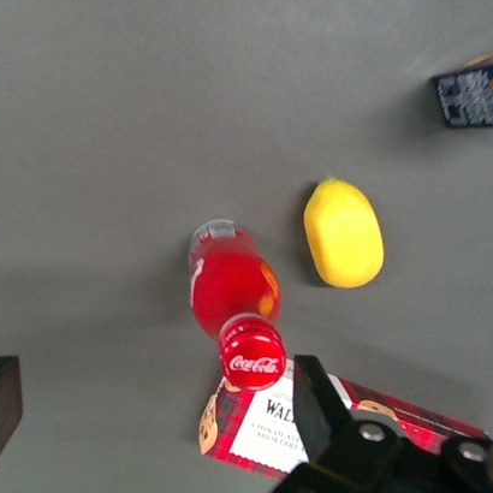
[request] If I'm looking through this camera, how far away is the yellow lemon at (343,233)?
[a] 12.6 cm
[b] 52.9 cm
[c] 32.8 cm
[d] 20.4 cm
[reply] c
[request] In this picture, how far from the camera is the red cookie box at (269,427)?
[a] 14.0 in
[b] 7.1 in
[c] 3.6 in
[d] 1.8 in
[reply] a
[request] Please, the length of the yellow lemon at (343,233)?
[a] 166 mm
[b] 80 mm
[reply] b
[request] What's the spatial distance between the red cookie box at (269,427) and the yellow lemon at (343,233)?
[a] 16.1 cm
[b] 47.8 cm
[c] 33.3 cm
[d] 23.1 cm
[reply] a
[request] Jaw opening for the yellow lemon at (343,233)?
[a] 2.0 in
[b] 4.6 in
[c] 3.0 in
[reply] a
